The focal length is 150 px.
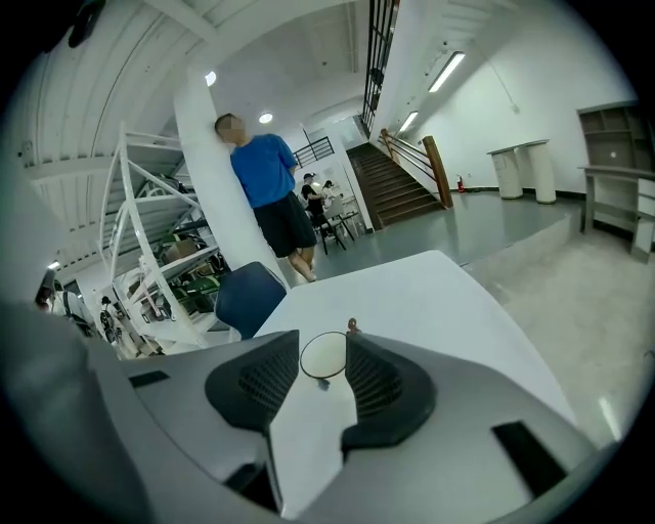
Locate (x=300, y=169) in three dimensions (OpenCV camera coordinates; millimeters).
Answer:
(-1047, -3597, 5575)

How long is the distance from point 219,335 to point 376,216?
281.7 cm

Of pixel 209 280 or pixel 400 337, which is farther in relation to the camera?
pixel 209 280

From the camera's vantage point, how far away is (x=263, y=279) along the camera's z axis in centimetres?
87.4

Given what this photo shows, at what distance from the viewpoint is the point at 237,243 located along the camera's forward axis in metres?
0.958

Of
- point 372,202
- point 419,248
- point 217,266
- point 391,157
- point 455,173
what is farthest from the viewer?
point 391,157

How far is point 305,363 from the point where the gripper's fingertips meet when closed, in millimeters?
129

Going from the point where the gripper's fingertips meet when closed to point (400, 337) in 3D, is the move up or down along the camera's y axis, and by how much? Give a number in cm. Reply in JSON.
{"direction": "down", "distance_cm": 9.9}

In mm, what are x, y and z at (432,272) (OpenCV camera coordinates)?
(307, 37, 398)

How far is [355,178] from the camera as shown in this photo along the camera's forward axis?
235.2cm

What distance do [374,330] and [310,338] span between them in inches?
6.28

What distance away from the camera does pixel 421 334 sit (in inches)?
9.90

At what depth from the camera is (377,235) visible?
2357 mm

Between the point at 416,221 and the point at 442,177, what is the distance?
36.41 inches

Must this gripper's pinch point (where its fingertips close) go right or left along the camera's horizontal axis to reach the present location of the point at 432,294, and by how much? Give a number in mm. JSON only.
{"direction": "right", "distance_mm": 262}

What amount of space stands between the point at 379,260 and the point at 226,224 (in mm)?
1445

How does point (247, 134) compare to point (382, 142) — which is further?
point (382, 142)

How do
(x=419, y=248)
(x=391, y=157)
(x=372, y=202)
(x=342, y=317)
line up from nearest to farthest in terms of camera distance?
(x=342, y=317) < (x=419, y=248) < (x=372, y=202) < (x=391, y=157)

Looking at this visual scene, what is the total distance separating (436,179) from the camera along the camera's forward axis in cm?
215.8

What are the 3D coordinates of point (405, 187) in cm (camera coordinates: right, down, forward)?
(168.4, -154.1, 291.3)

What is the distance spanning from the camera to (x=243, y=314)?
82.7 cm

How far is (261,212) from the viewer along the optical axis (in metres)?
1.076

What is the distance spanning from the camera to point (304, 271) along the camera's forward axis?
4.311ft

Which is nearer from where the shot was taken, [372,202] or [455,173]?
[372,202]

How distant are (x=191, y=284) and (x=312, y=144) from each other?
650.0 centimetres

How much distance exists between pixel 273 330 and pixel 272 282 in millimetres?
455

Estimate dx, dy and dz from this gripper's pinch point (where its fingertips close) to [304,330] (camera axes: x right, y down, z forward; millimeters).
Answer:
(-55, 140, 296)
